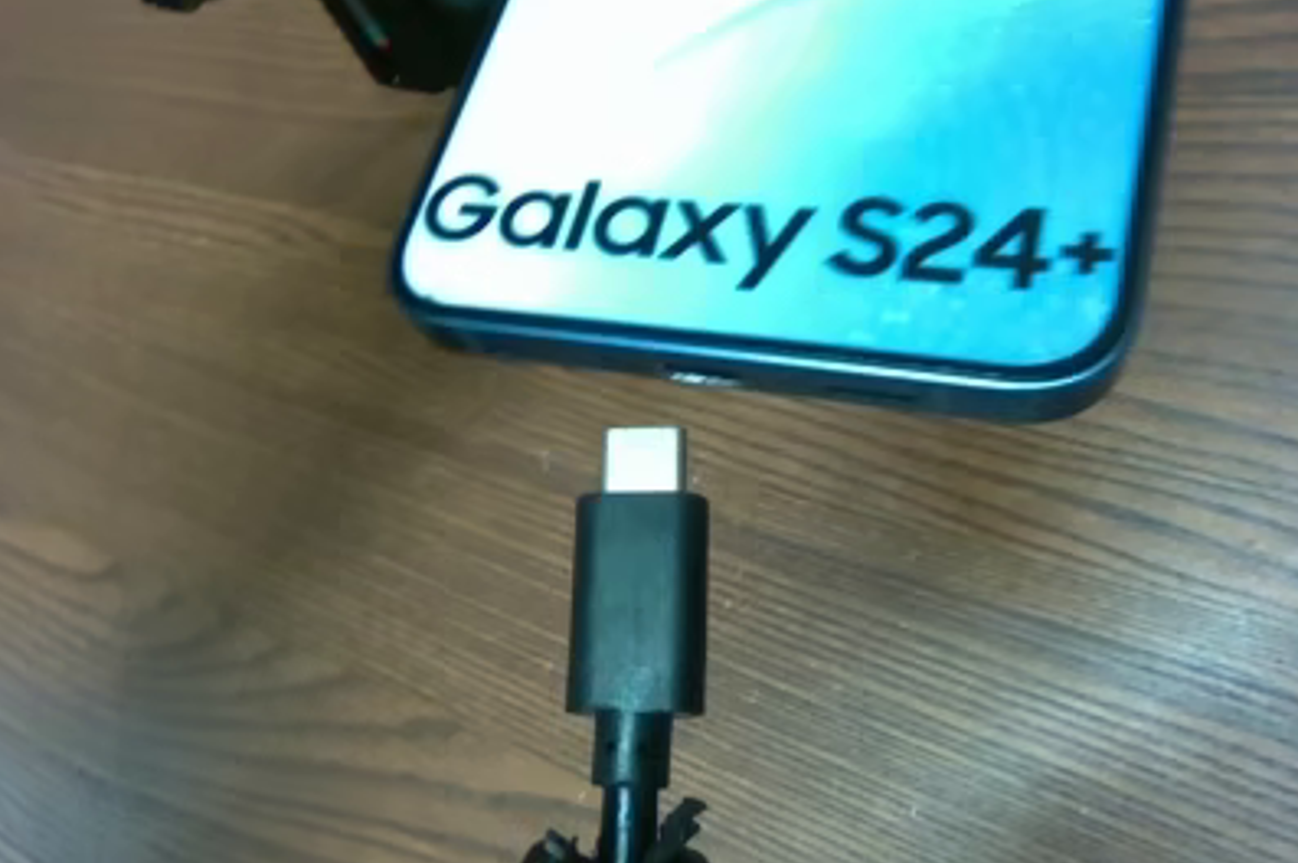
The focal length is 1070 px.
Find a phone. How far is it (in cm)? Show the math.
Pixel: (789, 187)
Edges: (463, 99), (1154, 182)
Apparent size = √((1154 − 463)² + (182 − 99)²) = 696 px
True size ≈ 7.2 cm
Depth = focal length × true size ÷ apparent size = 1070 × 7.2 ÷ 696 = 11.1 cm
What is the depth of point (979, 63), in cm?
10.3
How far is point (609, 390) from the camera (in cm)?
35.7
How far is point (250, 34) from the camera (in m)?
0.48
